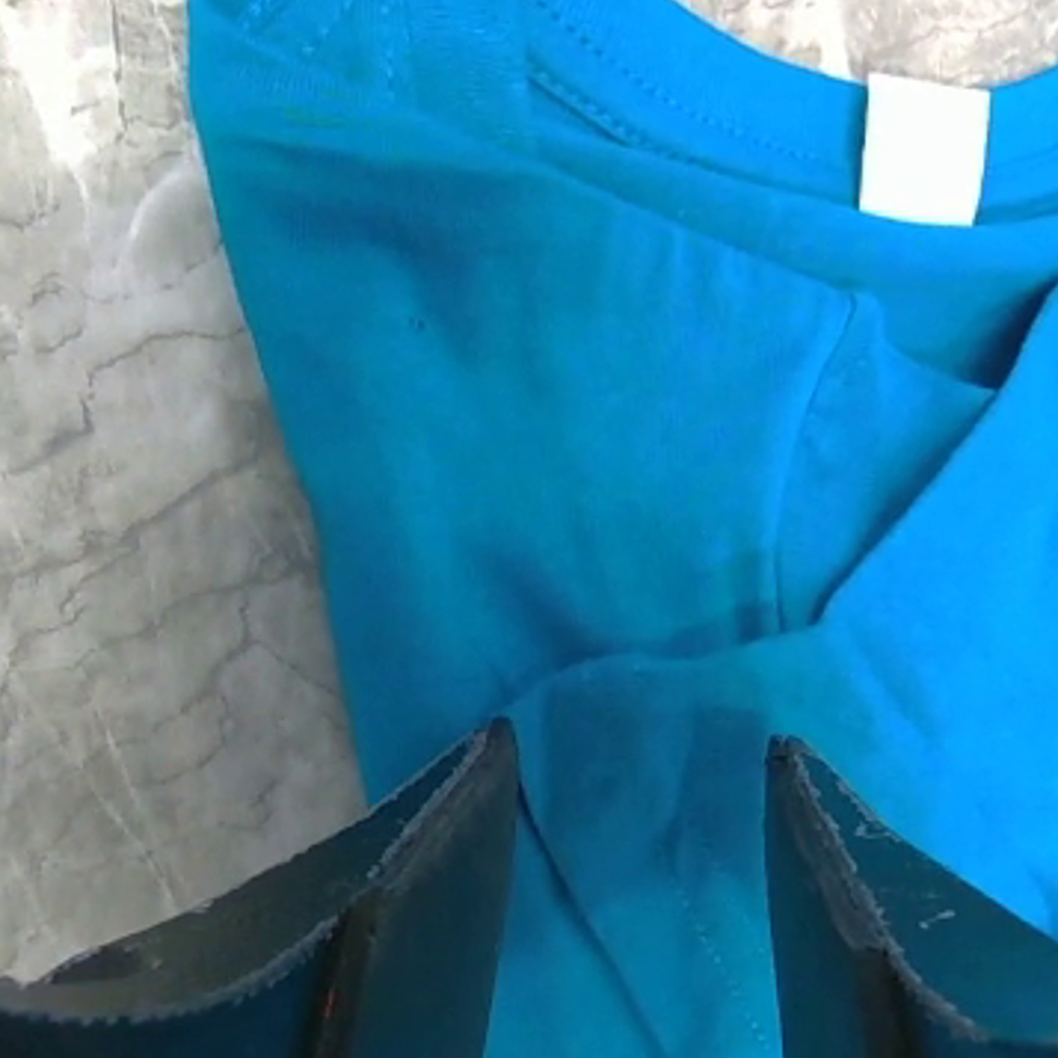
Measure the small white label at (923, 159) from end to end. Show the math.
Real span ≈ 2.2 cm
Edges: (919, 219), (929, 80)
Span in the image = √((929 - 919)² + (219 - 80)²) = 139 px
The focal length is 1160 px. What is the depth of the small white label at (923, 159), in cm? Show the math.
Distance from the camera = focal length · real span / span in the image = 1160 · 2.2 / 139 = 18.4 cm
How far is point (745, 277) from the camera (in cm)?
16.7
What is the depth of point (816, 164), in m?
0.181
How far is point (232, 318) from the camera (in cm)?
14.0
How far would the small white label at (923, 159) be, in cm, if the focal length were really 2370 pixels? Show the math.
Distance from the camera = focal length · real span / span in the image = 2370 · 2.2 / 139 = 37.5 cm
